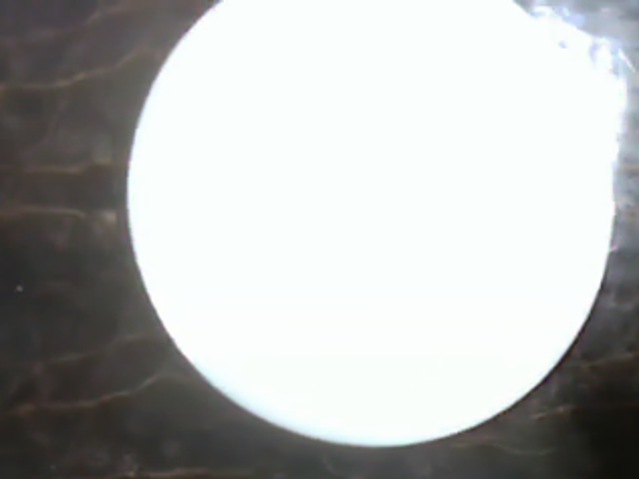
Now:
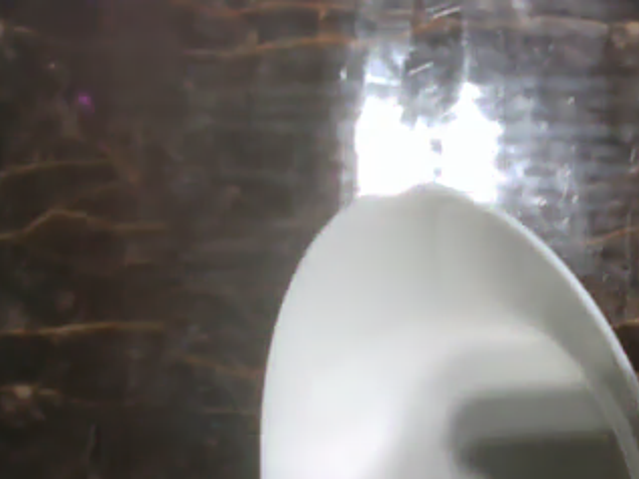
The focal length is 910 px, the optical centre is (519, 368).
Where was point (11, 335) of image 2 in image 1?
[100, 164]
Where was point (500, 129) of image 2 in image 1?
out of view
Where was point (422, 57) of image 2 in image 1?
out of view
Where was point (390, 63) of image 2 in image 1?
out of view
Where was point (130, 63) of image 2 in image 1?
out of view
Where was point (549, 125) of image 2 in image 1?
out of view
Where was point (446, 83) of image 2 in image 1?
out of view
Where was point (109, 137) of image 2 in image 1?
out of view
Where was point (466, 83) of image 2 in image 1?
out of view
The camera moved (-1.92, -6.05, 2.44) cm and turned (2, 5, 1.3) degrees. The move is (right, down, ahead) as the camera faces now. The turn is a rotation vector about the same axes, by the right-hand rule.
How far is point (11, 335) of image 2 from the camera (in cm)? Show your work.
Match in image 1: (100, 164)
Lens distortion: small
Without the rotation = (100, 164) rotated by (-2, -5, -1.3) degrees = (-1, 199)
Parallax in y = 199 − 335 = -136 px
Pixels from centre = 199 − 368 = -169 px
Depth = (focal length × move down − pixels from centre × move ahead) ÷ parallax = (910 × (-6.05) − (-169) × 2.44) ÷ (-136) = (-5505.5 − (-412.36)) ÷ (-136) = -5093.14 ÷ (-136) = 37.4 cm
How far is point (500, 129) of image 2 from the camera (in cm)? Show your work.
Match in image 1: out of view, so can't triangulate
Depth ≈ 38.0 cm
